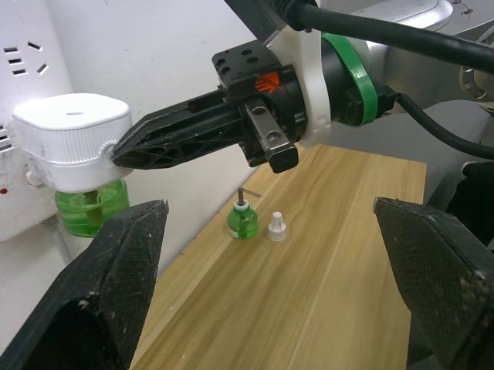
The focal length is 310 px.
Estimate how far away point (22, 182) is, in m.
0.202
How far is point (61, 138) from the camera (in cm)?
15.7
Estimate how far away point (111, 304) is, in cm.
6.3
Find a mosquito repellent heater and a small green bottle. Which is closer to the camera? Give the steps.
Mosquito repellent heater: pixel (72, 136), depth ≈ 15.7 cm
Small green bottle: pixel (243, 220), depth ≈ 43.4 cm
Compare the depths: 15.7 < 43.4
Closer to the camera: mosquito repellent heater
